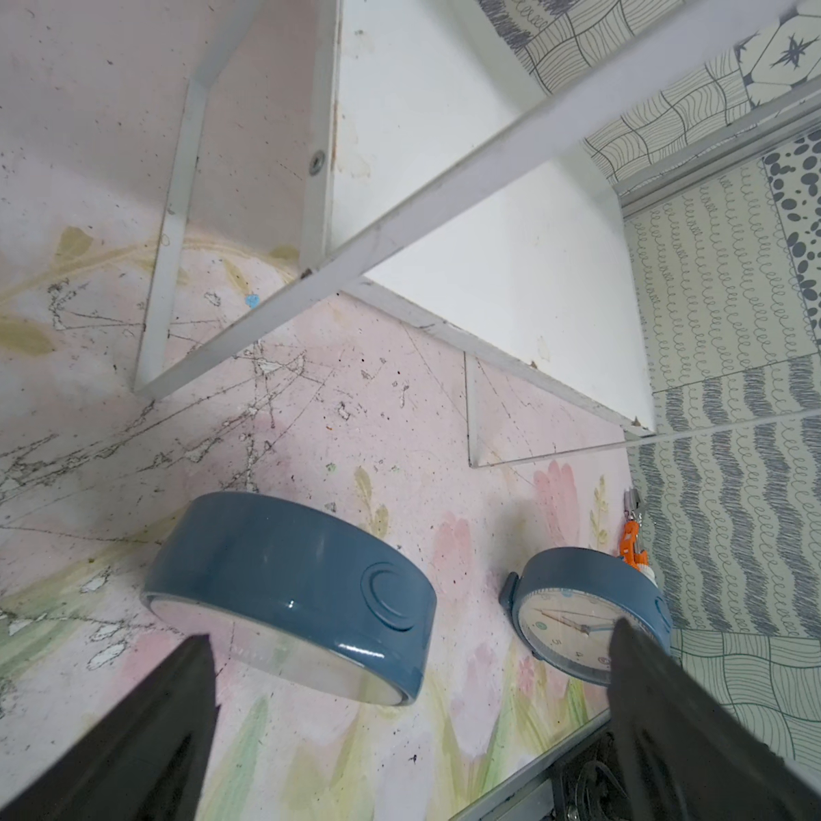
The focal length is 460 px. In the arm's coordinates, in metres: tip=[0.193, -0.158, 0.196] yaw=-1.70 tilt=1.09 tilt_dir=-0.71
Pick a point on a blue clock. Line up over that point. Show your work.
Blue clock: pixel (577, 588)
Where the gripper would land: (128, 624)
Gap right in the picture ~ 0.288 m
Gap up in the picture ~ 0.014 m
Picture right, in the arm's axes = (cos(yaw), sin(yaw)) = (cos(-1.70), sin(-1.70)) = (-0.129, -0.992)
Picture up, in the arm's axes = (-sin(yaw), cos(yaw)) = (0.992, -0.129)
Move = gap right * picture right + gap up * picture up = 0.288 * (-0.129, -0.992) + 0.014 * (0.992, -0.129) = (-0.023, -0.288) m
Goal = tip + move = (0.193, -0.158) + (-0.023, -0.288) = (0.170, -0.446) m
Distance to move = sqrt((-0.023)**2 + (-0.288)**2) = 0.289 m
Lined up before the move (within 0.02 m)? 0.289 >= 0.02, so no
